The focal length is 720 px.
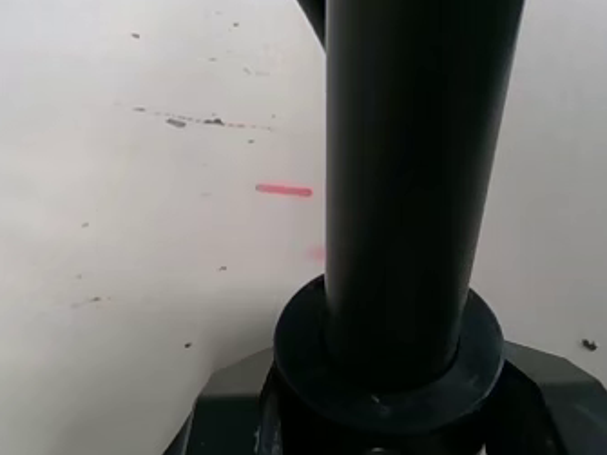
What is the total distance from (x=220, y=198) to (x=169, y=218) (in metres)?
0.011

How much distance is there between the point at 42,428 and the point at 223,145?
0.073 m

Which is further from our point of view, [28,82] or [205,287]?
[28,82]

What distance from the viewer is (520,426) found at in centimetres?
7.6

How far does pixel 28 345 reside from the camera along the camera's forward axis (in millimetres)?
114

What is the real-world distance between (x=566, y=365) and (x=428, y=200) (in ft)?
0.094

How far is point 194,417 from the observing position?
0.073 meters

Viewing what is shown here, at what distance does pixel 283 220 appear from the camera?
0.140 meters

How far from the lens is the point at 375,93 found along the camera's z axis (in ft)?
0.205

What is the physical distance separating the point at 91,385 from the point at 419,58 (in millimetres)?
76

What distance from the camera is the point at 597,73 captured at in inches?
7.65

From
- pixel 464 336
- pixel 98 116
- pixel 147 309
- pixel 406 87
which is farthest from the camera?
pixel 98 116

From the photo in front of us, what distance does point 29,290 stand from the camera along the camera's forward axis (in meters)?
0.122

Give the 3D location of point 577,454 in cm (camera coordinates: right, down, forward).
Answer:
(2.6, 2.1, 6.5)

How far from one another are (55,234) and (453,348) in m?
0.082

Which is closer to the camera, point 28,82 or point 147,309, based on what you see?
point 147,309

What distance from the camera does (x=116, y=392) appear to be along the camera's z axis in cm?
10.9

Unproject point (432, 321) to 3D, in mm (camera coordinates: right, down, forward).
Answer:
(13, 10, 74)

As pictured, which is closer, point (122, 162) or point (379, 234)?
point (379, 234)

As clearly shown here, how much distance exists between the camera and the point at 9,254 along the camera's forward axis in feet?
0.419

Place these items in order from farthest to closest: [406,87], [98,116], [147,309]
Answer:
[98,116] → [147,309] → [406,87]

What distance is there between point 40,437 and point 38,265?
0.115 ft

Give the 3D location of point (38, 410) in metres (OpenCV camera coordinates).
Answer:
(-0.040, 0.027, 0.105)
